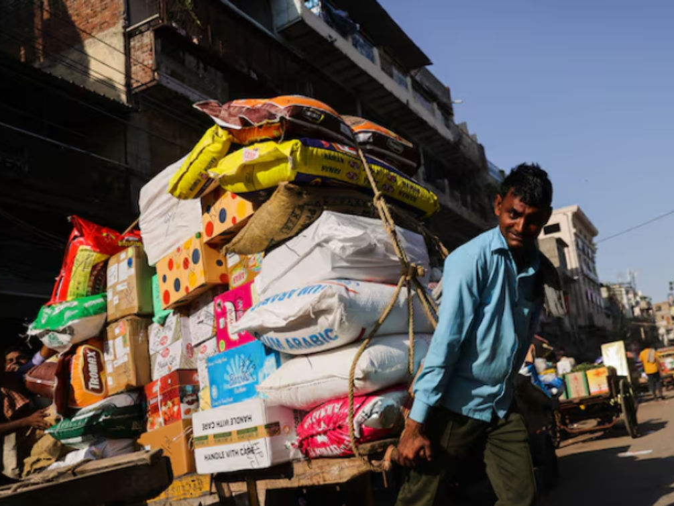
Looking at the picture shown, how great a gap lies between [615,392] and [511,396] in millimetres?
7023

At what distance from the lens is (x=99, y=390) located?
443 centimetres

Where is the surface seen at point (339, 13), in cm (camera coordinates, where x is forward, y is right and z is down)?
(1763, 6, -683)

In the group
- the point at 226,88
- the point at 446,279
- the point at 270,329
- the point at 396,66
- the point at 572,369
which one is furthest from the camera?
the point at 396,66

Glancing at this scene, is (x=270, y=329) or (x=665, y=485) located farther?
(x=665, y=485)

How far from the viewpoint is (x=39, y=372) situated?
4915 mm

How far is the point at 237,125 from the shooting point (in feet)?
11.3

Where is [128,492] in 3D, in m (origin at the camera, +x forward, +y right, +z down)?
(1.94, -0.65, 0.75)

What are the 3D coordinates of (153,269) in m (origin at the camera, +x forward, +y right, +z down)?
(4.70, -1.39, 0.12)

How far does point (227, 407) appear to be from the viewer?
120 inches

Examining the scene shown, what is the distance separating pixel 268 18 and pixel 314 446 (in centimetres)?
1552

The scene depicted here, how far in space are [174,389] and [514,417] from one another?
2362mm

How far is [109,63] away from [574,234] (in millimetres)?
42766

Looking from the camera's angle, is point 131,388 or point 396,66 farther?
point 396,66

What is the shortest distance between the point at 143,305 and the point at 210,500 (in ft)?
5.67

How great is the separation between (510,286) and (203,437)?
72.4 inches

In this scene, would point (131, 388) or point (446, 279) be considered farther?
point (131, 388)

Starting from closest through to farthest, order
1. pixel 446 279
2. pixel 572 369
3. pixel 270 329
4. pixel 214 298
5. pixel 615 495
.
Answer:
pixel 446 279
pixel 270 329
pixel 214 298
pixel 615 495
pixel 572 369

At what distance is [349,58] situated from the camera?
1733cm

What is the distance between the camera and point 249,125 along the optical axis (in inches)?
136

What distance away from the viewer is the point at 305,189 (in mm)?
3350

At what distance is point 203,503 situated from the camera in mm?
3274

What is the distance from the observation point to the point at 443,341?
6.71ft
